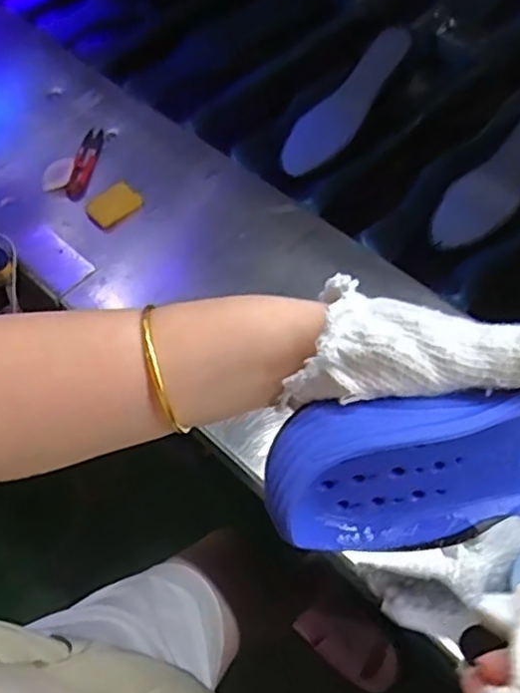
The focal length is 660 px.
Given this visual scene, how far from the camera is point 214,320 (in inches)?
11.67

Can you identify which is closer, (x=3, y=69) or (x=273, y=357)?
(x=273, y=357)

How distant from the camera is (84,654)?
0.411 m

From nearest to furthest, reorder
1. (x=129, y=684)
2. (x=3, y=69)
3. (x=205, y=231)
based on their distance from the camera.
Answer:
(x=129, y=684)
(x=205, y=231)
(x=3, y=69)

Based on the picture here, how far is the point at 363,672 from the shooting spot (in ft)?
3.485

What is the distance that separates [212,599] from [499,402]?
0.457m

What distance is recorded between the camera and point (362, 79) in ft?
2.537

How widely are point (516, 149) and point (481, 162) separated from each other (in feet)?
0.120

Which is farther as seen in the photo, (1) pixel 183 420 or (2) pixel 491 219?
(2) pixel 491 219

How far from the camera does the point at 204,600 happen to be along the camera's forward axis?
2.094ft

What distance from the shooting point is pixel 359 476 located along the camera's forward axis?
0.300 metres

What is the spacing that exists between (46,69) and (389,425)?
715mm

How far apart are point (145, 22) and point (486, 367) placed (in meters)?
0.889

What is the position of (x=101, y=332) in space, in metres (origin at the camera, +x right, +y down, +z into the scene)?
(-0.071, -0.006, 0.297)

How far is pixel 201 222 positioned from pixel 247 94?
0.254 meters

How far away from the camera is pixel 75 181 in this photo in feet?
2.275

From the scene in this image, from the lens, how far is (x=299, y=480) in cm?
28.1

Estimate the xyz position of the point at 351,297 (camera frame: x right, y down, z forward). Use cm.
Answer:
(3.9, -2.1, 28.6)

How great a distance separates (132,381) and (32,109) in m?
0.630

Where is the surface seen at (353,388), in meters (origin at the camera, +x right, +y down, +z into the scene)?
(0.039, 0.018, 0.279)

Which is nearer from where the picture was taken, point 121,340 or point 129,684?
point 121,340

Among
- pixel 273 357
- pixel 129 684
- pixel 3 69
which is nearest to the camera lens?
pixel 273 357

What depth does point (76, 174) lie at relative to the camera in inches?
27.77
